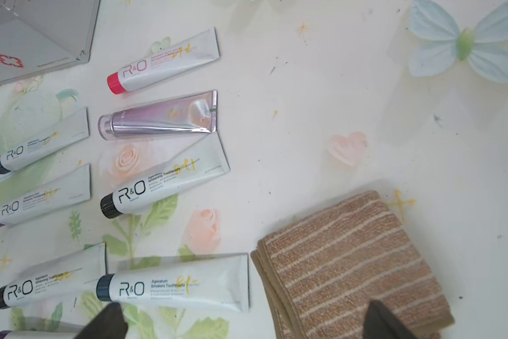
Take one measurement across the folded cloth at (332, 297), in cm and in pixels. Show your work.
True span: about 13.7 cm
Edge pixels: (271, 316), (429, 268)
Apparent span = sqrt((429 - 271)^2 + (316 - 268)^2) = 165 px
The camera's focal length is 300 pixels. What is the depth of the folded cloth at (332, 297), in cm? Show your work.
Distance = focal length * true span / apparent span = 300 * 13.7 / 165 = 24.9 cm
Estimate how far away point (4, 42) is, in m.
0.45
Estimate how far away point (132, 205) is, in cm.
35.3
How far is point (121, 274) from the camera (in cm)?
34.0
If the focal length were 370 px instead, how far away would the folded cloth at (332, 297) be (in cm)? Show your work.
Distance = focal length * true span / apparent span = 370 * 13.7 / 165 = 30.7 cm
